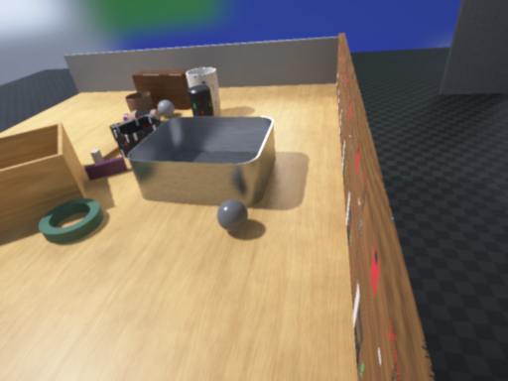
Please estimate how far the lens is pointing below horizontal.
roughly 34 degrees
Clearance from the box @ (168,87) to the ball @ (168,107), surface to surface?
roughly 4 centimeters
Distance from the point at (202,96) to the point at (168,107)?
roughly 21 centimeters
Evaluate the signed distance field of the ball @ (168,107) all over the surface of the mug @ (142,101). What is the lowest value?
roughly 3 centimeters
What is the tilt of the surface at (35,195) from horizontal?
roughly 90 degrees
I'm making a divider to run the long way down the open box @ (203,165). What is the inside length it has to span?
roughly 27 centimeters
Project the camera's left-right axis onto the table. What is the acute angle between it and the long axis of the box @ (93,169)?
roughly 23 degrees
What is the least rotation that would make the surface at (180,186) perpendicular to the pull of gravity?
roughly 90 degrees
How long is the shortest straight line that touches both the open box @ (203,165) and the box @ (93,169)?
roughly 9 centimeters
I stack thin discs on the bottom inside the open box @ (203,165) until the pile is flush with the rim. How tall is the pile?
roughly 10 centimeters
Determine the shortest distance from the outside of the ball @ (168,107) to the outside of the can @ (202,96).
roughly 13 centimeters
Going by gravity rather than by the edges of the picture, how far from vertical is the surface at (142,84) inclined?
roughly 0 degrees
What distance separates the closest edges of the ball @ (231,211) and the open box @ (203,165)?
roughly 3 centimeters
